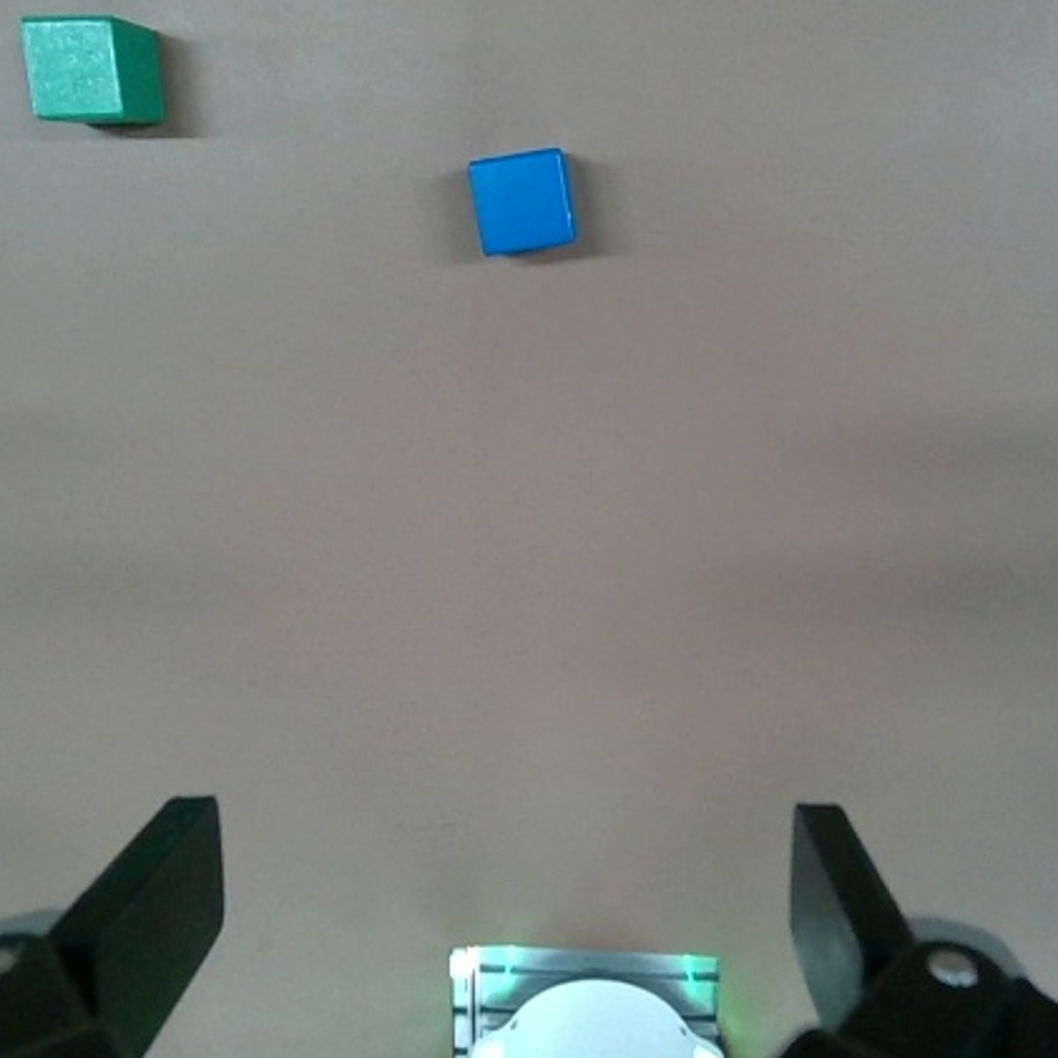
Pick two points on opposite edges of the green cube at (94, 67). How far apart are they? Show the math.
Real size ≈ 5.3 cm
Edge pixels: (94, 16), (94, 124)
Apparent size = 124 − 16 = 108 px
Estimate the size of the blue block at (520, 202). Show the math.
Real size ≈ 5.0 cm
Edge pixels: (475, 210), (569, 194)
Apparent size = √((569 − 475)² + (210 − 194)²) = 95 px
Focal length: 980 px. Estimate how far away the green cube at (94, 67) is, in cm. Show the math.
Distance from the camera = focal length × real size / apparent size = 980 × 5.3 / 108 = 48.1 cm
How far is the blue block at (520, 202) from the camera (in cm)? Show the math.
Distance from the camera = focal length × real size / apparent size = 980 × 5.0 / 95 = 51.6 cm
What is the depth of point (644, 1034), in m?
0.67
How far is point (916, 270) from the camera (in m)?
0.56
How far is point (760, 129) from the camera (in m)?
0.54
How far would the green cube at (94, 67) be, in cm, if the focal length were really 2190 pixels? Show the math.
Distance from the camera = focal length × real size / apparent size = 2190 × 5.3 / 108 = 107.5 cm
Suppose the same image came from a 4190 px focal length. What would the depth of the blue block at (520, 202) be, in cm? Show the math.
Distance from the camera = focal length × real size / apparent size = 4190 × 5.0 / 95 = 220.5 cm
